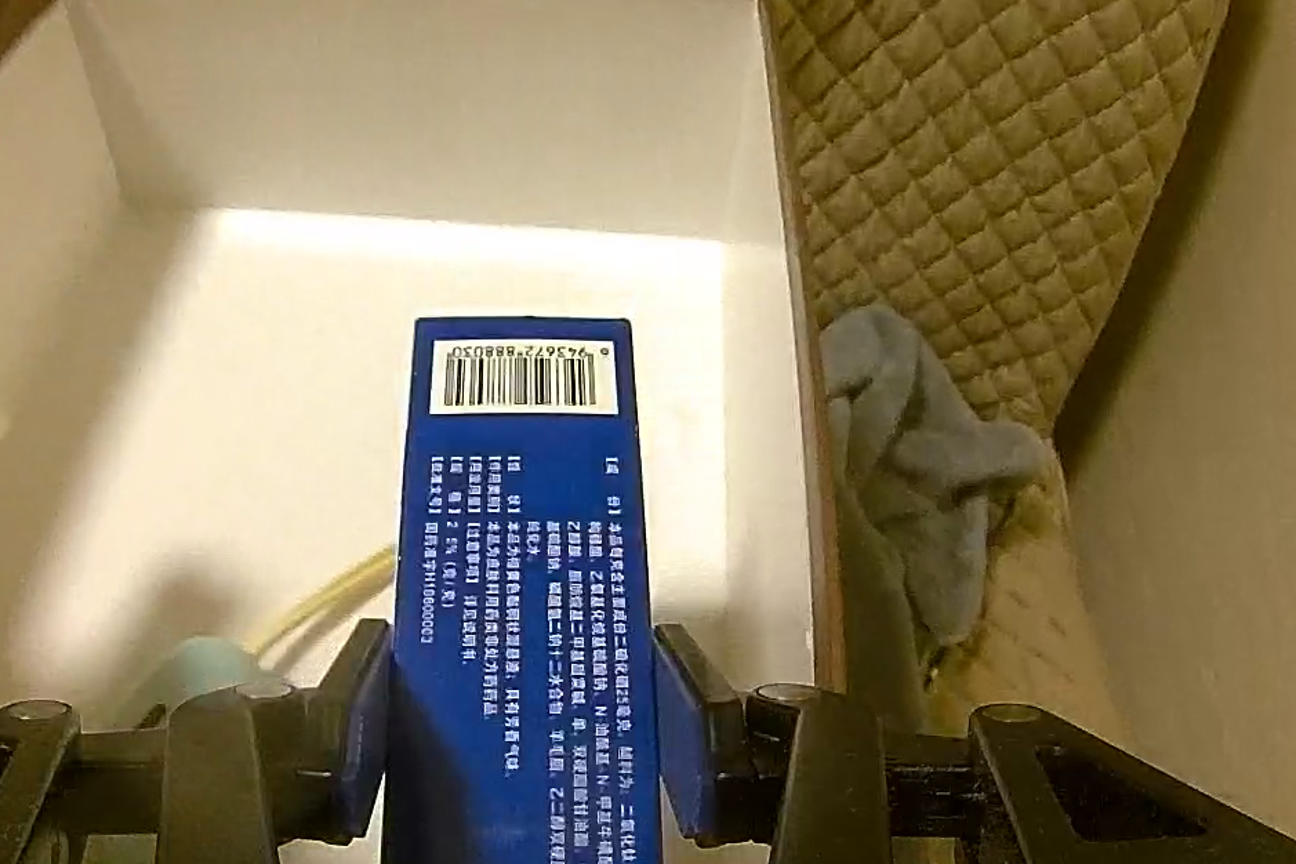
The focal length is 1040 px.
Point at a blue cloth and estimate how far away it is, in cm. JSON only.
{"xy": [924, 467], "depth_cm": 57.8}
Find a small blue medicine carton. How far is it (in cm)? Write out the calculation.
Position in the image: (516, 550)
Edge pixels: (392, 625), (650, 625)
Size in the image = 650 - 392 = 258 px
True size ≈ 3.4 cm
Distance from the camera = focal length × true size / size in the image = 1040 × 3.4 / 258 = 13.7 cm
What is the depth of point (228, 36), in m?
0.333
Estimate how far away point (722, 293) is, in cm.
36.3
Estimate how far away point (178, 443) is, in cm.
32.6
